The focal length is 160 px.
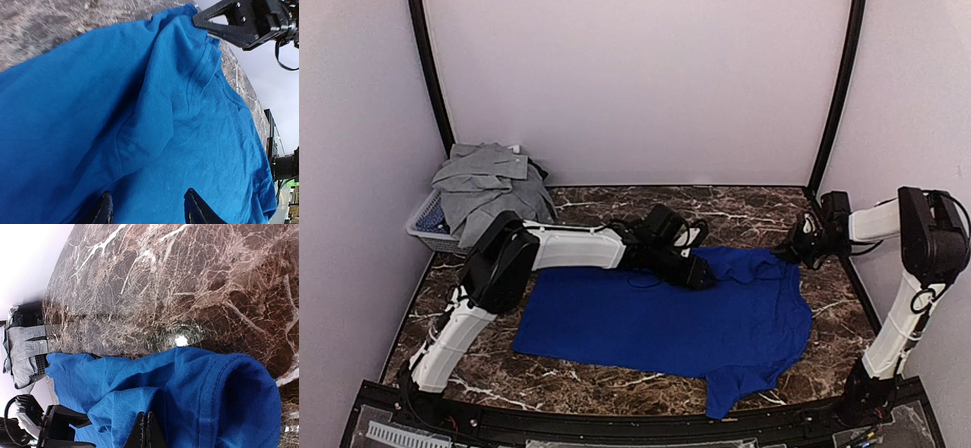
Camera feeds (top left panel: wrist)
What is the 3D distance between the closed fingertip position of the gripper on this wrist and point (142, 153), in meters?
0.031

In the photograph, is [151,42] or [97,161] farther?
[151,42]

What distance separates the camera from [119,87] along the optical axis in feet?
0.393

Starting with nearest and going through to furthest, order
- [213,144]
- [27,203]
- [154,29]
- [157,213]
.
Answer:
[27,203] < [157,213] < [154,29] < [213,144]

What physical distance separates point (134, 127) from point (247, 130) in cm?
22.1

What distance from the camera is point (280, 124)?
455 millimetres

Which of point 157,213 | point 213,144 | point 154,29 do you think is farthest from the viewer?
point 213,144

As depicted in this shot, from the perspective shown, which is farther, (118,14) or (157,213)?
(118,14)

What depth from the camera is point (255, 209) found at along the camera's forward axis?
0.200 meters

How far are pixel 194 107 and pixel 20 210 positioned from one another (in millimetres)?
177

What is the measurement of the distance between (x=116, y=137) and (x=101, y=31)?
84 millimetres

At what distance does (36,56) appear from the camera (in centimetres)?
9.9

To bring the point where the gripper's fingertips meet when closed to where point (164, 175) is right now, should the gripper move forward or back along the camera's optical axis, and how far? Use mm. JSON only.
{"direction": "forward", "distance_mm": 42}

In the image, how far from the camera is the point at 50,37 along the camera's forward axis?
4.30 inches

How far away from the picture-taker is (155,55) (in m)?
0.127

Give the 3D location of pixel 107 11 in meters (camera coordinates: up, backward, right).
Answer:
(0.113, -0.151, -0.042)

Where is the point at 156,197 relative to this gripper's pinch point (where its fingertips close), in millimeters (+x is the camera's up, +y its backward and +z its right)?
(-18, -31, 7)

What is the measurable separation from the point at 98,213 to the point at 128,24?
0.153 metres

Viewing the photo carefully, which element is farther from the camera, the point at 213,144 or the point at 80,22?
the point at 213,144

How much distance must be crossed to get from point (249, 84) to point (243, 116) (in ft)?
0.571

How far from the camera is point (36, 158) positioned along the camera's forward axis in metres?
0.081

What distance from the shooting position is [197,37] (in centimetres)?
15.6

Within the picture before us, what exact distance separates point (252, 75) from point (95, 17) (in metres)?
0.463

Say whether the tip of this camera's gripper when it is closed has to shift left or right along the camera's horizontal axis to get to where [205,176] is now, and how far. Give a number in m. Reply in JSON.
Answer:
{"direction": "right", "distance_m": 0.065}

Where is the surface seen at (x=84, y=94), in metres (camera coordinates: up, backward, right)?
(0.013, -0.106, -0.043)

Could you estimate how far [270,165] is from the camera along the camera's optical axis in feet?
1.028

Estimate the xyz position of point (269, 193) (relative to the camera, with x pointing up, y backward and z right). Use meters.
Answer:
(-0.147, -0.206, 0.227)
